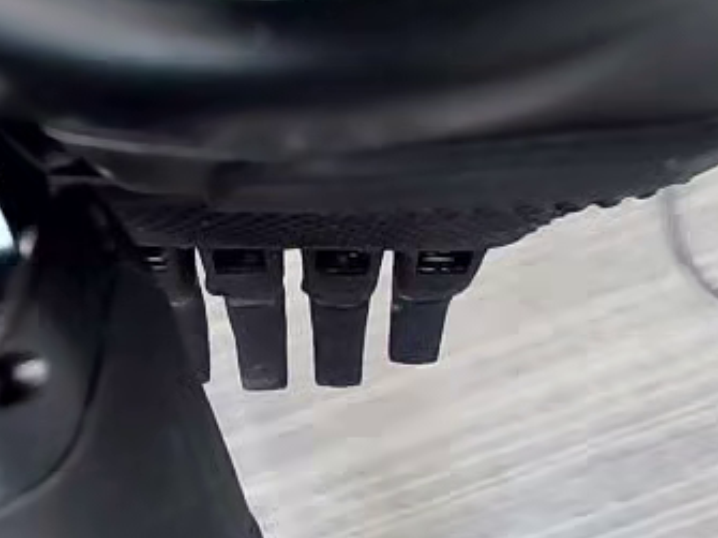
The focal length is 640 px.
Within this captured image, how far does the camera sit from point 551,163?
2.75 inches

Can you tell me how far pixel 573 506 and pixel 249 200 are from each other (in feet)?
1.917

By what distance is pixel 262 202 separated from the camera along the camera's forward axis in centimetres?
7.1

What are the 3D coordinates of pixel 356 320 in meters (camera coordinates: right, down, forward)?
(0.000, 0.013, 0.161)

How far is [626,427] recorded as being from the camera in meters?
0.592

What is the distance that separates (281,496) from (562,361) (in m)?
0.289

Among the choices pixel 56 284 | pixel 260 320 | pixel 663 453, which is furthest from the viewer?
pixel 663 453

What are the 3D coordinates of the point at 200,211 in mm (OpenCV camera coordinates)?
(-19, -7, 78)

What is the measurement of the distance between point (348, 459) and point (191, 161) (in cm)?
55.5

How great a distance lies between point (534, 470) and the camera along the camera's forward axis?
0.581 m

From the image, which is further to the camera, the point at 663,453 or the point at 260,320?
the point at 663,453

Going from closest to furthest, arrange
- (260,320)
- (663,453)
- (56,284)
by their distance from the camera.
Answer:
(56,284)
(260,320)
(663,453)

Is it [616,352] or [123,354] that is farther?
[616,352]

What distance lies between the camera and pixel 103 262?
0.060 m

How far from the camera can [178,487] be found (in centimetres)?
6.5

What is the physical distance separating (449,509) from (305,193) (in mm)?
556

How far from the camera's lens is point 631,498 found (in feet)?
1.885

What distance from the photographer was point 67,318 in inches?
2.12

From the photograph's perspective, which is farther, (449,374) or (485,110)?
(449,374)

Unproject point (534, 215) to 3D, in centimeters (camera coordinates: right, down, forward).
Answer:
(2.3, -0.7, 8.7)

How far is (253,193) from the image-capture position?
0.069m

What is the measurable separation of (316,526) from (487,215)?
540mm

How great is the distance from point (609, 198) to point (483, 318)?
55.1 cm
